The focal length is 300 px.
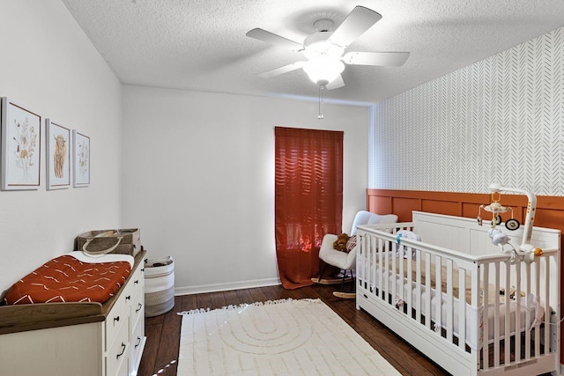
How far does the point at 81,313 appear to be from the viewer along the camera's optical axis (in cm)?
112

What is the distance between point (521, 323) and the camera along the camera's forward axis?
6.39 ft

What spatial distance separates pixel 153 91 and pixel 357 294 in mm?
3085

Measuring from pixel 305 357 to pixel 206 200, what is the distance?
2.02 meters

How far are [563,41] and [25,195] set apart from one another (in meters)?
3.24

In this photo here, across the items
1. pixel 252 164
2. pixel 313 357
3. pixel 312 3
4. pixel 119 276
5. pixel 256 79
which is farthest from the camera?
pixel 252 164

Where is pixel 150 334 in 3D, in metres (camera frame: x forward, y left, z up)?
(2.52, 1.12, -1.24)

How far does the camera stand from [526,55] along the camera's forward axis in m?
2.19

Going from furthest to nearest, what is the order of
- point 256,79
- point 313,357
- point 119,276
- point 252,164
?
point 252,164 > point 256,79 > point 313,357 > point 119,276

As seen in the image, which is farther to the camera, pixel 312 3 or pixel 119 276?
pixel 312 3

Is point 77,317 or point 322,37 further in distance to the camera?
point 322,37

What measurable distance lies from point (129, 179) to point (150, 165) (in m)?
0.25

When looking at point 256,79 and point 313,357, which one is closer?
point 313,357

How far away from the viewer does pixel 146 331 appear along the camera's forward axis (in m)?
2.57

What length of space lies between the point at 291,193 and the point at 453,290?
83.1 inches

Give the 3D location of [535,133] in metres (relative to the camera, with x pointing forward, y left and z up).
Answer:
(2.17, -1.85, 0.40)

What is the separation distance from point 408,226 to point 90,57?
328 centimetres

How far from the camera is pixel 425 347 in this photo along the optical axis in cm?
215

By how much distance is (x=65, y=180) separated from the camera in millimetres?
1745

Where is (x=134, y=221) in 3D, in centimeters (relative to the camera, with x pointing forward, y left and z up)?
(327, 162, -37)

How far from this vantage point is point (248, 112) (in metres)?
3.62

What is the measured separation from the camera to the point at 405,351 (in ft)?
7.38

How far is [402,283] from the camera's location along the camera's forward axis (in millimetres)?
2377
